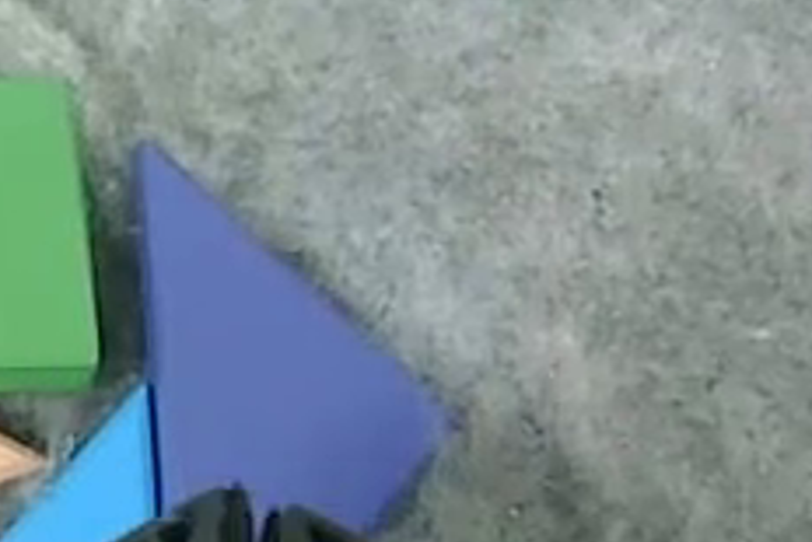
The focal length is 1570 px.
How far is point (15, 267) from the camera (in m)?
0.167
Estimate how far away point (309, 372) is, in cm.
17.5
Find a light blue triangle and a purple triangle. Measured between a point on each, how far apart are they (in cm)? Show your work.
Light blue triangle: at (103, 494), depth ≈ 16.8 cm
Purple triangle: at (281, 400), depth ≈ 17.4 cm
Difference across the image ≈ 2.1 cm
Depth difference = 17.4 − 16.8 = 0.6 cm
Distance = √(difference across the image² + depth difference²) = √(2.1² + 0.6²) = 2.2 cm
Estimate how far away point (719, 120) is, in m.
0.201
